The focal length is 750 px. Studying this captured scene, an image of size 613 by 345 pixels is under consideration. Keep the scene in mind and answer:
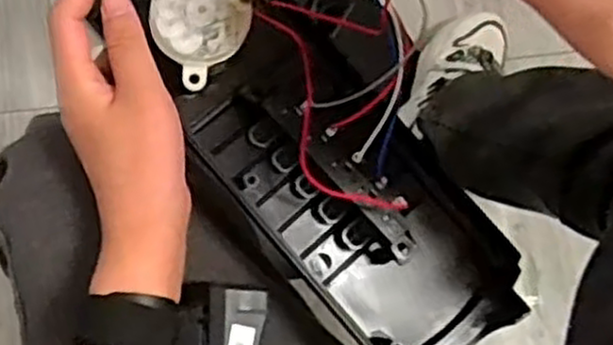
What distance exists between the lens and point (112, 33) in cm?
36.6

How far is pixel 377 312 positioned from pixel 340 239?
1.69 inches

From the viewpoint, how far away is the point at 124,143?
13.64 inches

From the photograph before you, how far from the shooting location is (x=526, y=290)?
1.024 meters

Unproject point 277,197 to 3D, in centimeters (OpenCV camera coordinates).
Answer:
(-1.7, 1.3, 41.2)

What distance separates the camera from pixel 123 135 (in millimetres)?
347

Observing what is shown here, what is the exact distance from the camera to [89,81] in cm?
36.1

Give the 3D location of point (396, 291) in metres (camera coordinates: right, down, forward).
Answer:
(0.044, 0.062, 0.420)

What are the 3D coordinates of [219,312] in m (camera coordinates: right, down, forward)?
(-0.043, 0.068, 0.368)

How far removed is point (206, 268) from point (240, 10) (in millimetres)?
142

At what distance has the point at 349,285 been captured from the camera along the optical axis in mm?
413

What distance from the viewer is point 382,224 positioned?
38.9 centimetres

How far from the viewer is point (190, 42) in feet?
1.225

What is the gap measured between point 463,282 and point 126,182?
188mm

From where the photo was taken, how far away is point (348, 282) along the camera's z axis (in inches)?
16.29
